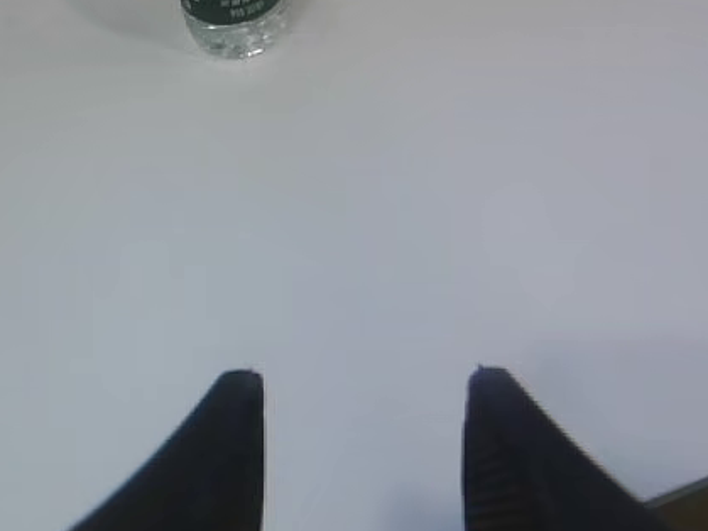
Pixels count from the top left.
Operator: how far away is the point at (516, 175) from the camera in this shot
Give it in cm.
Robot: 41 centimetres or so.
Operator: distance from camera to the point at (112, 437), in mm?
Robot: That's 346 millimetres.
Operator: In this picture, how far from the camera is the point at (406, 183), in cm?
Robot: Looks like 41 centimetres.
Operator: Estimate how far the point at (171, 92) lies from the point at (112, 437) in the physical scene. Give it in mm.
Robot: Just about 197 millimetres.
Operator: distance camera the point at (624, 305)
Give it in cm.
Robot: About 37 centimetres.
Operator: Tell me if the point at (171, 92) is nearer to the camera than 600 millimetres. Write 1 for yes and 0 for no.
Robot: 1
